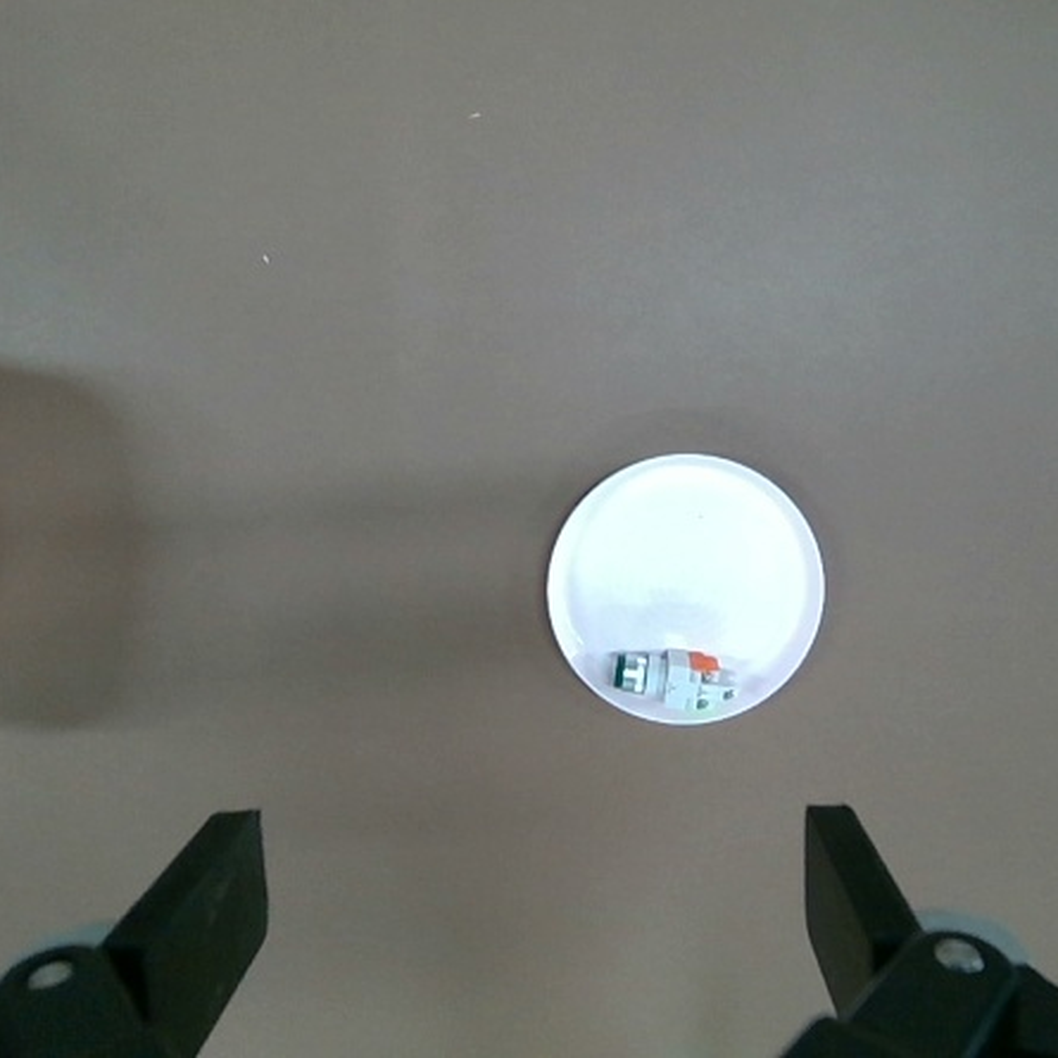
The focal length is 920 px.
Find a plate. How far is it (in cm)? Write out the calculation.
Position in the image: (688, 552)
Endpoints: (548, 589), (823, 589)
Size in pixels = 823 - 548 = 275 px
Real size ≈ 18.6 cm
Distance from the camera = focal length × real size / size in pixels = 920 × 18.6 / 275 = 62.2 cm
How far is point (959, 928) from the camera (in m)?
0.662
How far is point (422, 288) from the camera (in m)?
0.611
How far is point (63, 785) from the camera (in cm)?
65.9
